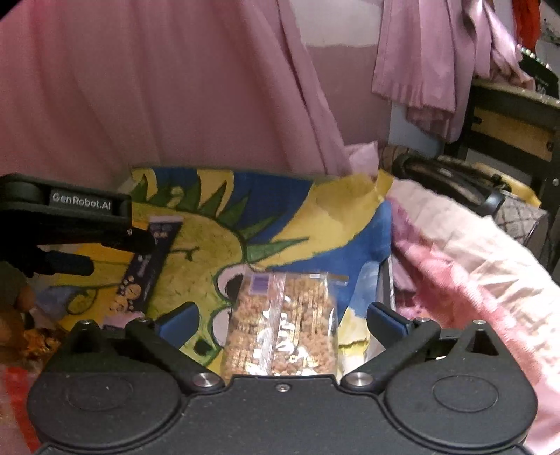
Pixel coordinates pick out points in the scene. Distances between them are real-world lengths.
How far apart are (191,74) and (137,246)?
0.862 feet

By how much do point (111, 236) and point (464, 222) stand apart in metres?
0.309

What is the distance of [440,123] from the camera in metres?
0.472

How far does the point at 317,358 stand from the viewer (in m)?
0.152

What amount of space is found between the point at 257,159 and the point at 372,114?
1.029 feet

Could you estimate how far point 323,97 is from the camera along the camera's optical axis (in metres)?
0.265

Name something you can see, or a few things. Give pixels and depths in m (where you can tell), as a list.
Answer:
- black bag [451,185]: 0.317 m
- blue packet [147,265]: 0.230 m
- pink floral bedspread [472,252]: 0.197 m
- dark wooden table [515,118]

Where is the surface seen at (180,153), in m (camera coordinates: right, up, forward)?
(-0.147, 0.125, 0.336)

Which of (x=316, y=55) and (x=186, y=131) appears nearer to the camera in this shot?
(x=186, y=131)

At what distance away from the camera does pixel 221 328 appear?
19.2 cm

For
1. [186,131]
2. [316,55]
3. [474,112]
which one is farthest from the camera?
[474,112]

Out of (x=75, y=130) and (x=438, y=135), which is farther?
(x=438, y=135)

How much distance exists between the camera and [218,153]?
0.334 m

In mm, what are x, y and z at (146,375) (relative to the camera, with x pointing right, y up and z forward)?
(-34, -34, 53)

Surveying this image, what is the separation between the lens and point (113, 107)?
267 mm

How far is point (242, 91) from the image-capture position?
28.4 centimetres

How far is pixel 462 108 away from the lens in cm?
43.1

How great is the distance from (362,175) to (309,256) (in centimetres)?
11.2
